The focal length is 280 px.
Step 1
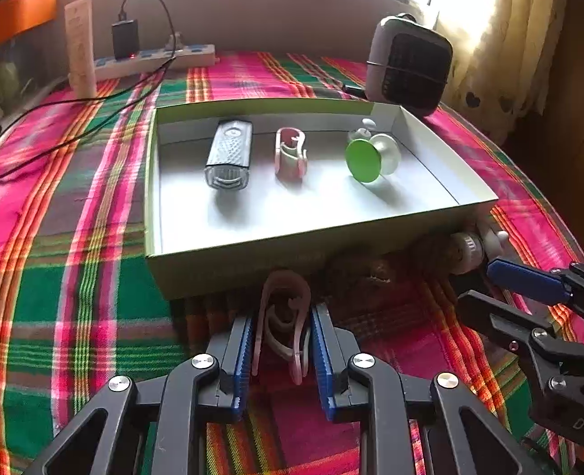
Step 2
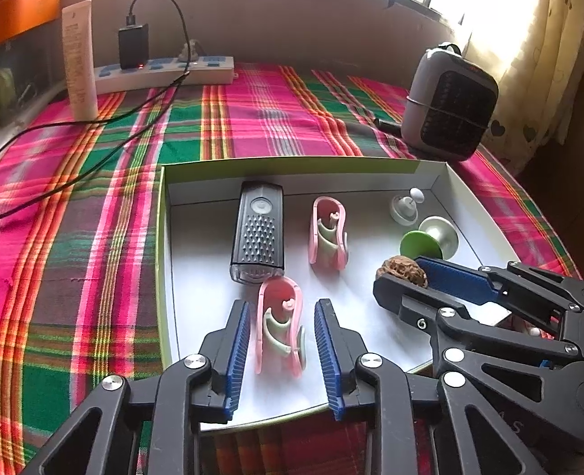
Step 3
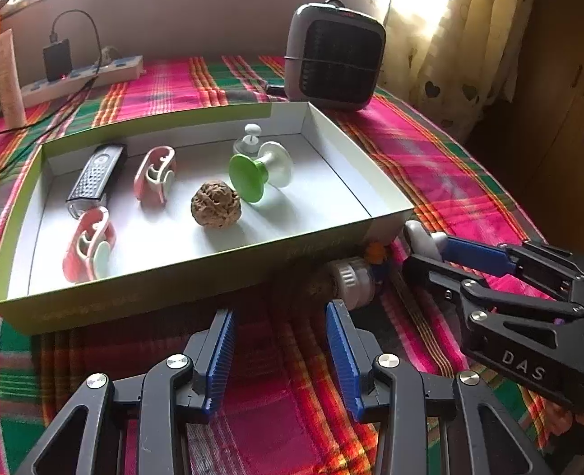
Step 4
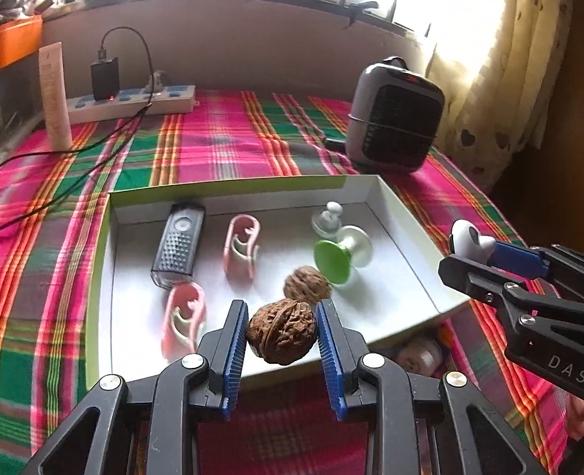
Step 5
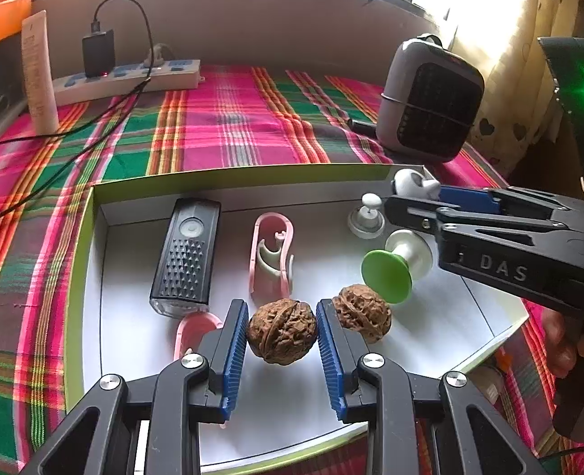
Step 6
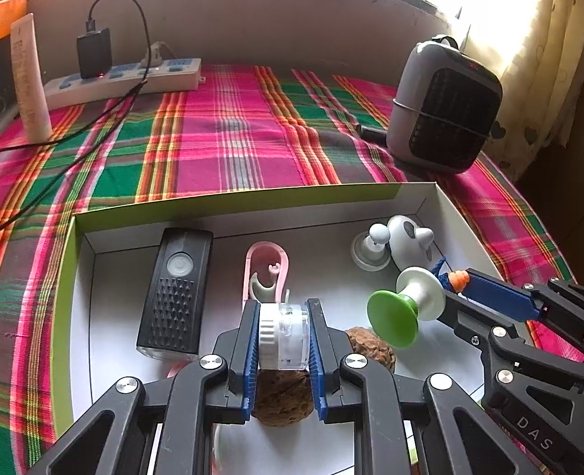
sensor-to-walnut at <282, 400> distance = 9.2 cm
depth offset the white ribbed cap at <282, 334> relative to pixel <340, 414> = 3.4 cm
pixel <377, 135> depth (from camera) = 28.0 cm
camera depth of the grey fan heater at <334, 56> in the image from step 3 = 26.5 cm
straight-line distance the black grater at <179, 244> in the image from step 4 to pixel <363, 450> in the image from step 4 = 17.0 cm
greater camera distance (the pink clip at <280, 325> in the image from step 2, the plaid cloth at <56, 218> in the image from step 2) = the plaid cloth
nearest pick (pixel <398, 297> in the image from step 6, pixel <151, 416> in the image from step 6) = pixel <151, 416> in the image from step 6
